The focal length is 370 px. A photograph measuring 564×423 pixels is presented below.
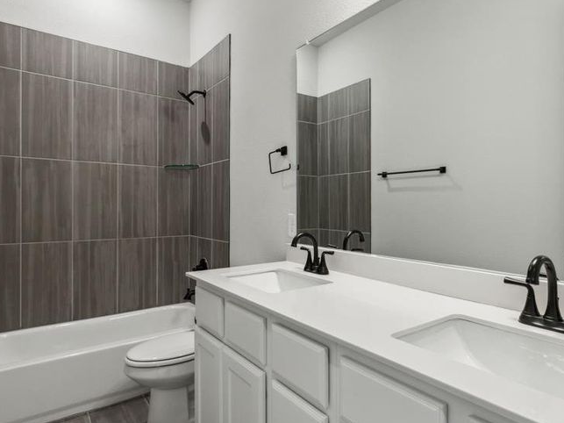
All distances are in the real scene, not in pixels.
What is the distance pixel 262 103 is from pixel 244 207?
673 millimetres

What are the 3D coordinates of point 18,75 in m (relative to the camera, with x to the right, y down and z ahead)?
(-1.73, -0.90, 2.52)

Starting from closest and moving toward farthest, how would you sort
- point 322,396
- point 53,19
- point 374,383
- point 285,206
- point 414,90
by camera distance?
point 374,383 → point 322,396 → point 414,90 → point 285,206 → point 53,19

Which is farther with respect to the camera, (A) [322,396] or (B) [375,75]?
(B) [375,75]

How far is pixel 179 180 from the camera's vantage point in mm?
3161

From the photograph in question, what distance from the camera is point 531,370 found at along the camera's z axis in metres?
0.83

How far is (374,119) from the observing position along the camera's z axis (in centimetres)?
149

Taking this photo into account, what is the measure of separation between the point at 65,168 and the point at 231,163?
118 centimetres

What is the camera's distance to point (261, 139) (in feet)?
7.34

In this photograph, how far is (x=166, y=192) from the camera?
3096 millimetres

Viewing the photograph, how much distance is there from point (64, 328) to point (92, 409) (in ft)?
1.96

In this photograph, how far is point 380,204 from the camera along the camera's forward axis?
1.47 metres

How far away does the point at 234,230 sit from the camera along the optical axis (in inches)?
99.8

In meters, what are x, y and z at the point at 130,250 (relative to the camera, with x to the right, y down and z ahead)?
(-1.17, 0.30, 2.95)

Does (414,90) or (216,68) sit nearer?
(414,90)

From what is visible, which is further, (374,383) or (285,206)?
(285,206)

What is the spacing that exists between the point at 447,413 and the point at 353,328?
288mm

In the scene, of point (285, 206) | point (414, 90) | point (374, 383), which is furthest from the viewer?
point (285, 206)

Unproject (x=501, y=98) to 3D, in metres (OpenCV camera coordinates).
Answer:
(0.66, -0.34, 1.05)

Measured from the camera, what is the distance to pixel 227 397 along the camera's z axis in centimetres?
140

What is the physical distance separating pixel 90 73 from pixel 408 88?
241 centimetres

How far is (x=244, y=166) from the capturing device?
242cm

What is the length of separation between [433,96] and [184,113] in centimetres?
240
